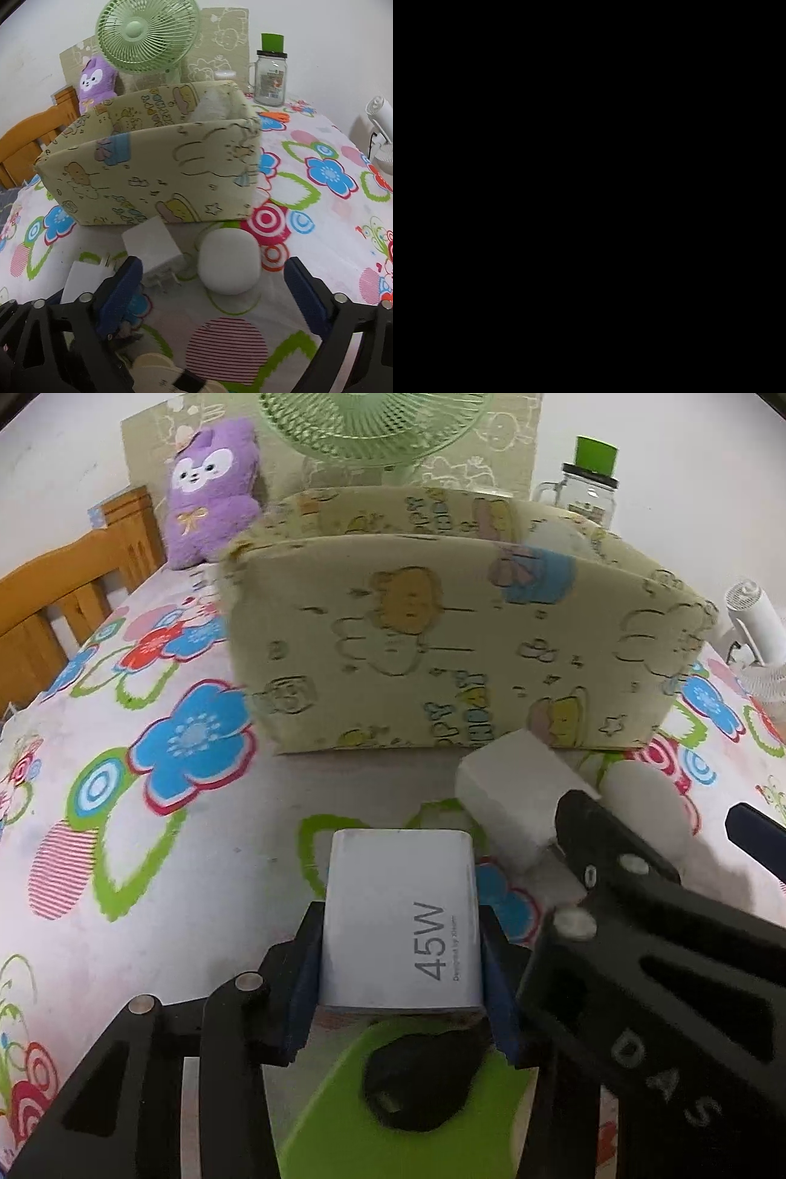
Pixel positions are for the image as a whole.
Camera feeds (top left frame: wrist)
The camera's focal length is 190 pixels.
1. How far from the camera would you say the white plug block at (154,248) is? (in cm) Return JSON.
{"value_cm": 13.7}
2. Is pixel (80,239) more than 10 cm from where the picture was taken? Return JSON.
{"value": true}
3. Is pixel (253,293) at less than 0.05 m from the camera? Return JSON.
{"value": false}
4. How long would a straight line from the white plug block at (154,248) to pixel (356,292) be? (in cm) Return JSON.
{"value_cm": 17.8}
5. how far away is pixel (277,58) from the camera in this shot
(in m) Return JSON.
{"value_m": 0.298}
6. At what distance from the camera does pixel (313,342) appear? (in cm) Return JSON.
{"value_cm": 8.4}
